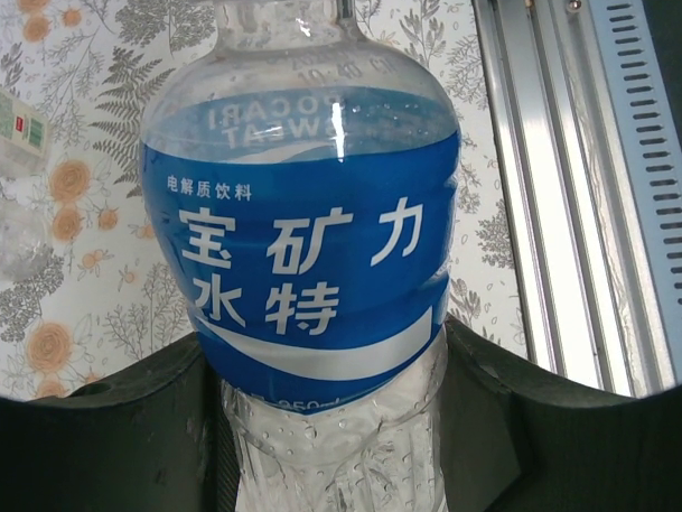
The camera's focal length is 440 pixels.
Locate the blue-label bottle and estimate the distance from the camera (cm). (318, 264), 6.5 cm
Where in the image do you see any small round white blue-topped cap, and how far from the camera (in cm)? I can't see the small round white blue-topped cap here.
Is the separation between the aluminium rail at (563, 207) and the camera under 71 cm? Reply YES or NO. YES
